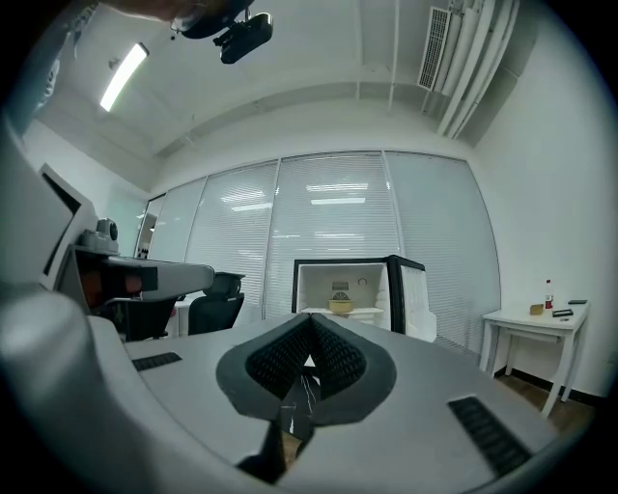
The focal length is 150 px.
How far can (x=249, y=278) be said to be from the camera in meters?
1.204

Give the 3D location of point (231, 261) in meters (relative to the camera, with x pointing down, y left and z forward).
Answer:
(0.163, 0.728, 1.277)

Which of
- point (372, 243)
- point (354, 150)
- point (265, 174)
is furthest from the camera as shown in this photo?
point (265, 174)

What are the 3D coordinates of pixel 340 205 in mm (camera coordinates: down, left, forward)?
(-336, -269, 1194)

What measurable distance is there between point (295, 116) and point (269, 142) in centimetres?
56.7

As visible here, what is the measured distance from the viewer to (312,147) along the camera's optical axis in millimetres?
1387

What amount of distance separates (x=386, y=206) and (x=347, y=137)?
2.958 ft

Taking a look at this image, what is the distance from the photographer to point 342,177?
1.252 metres

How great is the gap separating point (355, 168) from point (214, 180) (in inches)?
66.82

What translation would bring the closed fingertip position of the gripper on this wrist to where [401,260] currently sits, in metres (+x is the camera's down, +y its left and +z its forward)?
(0.016, -0.400, 0.450)

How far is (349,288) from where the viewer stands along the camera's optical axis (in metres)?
0.754

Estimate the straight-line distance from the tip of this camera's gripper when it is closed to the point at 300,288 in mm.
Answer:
531

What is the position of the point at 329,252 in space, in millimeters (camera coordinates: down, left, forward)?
(59, -165, 1121)

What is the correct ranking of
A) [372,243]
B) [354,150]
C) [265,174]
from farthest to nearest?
[265,174] → [354,150] → [372,243]

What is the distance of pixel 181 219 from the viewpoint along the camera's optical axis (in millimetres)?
1594

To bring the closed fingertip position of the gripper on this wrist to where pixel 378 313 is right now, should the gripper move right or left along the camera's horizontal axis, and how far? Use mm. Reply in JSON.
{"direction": "right", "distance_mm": 320}

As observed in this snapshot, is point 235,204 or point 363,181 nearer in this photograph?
point 363,181

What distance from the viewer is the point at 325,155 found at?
1343 mm

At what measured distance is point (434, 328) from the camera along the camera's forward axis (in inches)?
21.82

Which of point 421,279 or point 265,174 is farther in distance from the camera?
point 265,174

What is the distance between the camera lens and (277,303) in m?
1.115

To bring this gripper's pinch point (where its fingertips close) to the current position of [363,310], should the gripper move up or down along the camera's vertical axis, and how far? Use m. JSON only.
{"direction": "down", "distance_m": 0.262}

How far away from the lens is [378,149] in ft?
4.013

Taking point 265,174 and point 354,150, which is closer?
point 354,150

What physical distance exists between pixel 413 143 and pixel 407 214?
0.901m

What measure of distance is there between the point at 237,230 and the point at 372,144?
5.330 feet

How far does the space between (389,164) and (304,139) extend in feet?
3.132
